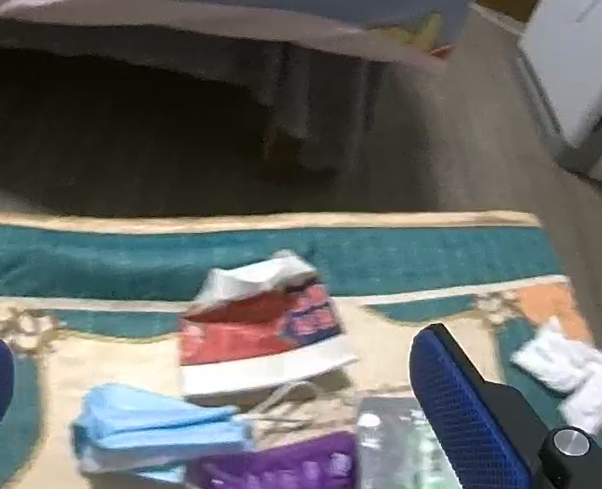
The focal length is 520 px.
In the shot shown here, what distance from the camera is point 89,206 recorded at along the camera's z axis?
592mm

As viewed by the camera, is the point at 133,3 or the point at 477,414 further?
the point at 133,3

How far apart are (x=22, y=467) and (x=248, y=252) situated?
0.189 m

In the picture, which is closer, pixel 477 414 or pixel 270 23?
pixel 477 414

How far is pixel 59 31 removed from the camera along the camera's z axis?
0.500 metres

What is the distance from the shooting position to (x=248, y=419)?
0.270 meters

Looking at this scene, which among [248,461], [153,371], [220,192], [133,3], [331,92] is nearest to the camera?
[248,461]

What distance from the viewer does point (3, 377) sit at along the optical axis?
0.097 metres

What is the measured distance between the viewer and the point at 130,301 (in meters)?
0.295

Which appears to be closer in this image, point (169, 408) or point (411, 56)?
point (169, 408)

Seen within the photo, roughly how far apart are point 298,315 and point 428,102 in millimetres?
742

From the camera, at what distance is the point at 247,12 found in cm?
42.2

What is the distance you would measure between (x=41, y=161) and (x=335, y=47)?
408 millimetres

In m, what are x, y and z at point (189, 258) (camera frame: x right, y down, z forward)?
(-0.068, 0.009, 0.314)

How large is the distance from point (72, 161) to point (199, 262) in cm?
40.3

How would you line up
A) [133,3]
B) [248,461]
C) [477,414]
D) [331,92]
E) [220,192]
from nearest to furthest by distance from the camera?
[477,414] → [248,461] → [133,3] → [331,92] → [220,192]

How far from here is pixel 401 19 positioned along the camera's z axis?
0.409m

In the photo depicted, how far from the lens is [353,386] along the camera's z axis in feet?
1.013

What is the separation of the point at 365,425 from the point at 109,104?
2.016ft

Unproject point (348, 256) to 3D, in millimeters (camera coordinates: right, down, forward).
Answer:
(33, 8, 361)

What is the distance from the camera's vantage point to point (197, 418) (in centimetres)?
24.2

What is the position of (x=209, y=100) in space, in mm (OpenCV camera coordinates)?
(-137, -218, 760)

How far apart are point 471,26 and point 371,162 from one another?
700mm
